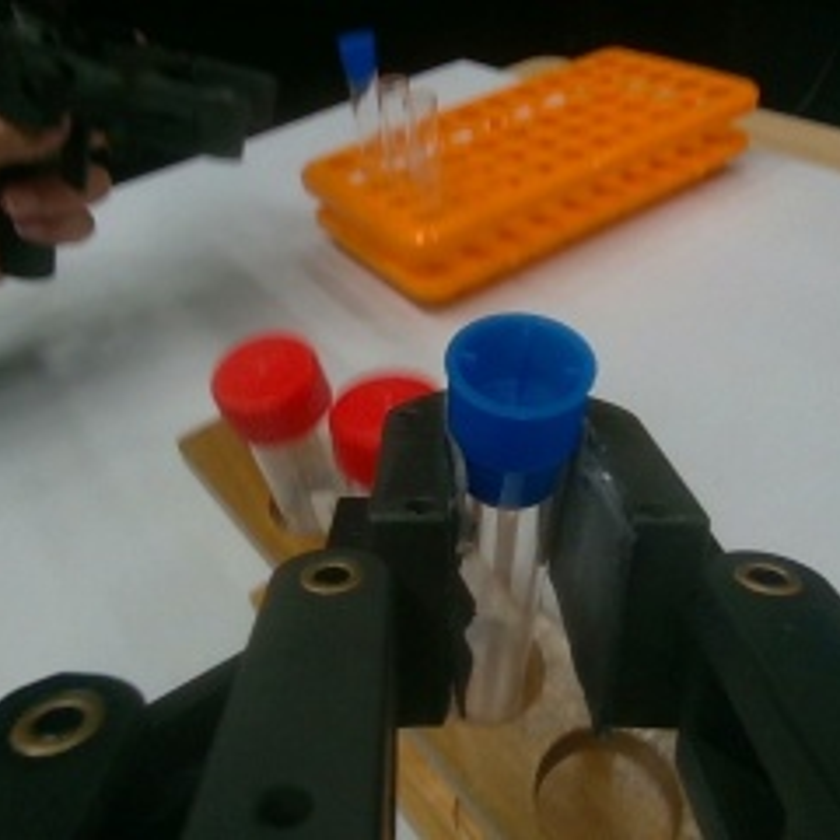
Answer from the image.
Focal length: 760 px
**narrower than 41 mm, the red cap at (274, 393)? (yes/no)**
yes

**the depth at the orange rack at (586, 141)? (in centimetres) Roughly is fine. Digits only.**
41

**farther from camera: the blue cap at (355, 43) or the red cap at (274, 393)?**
blue cap

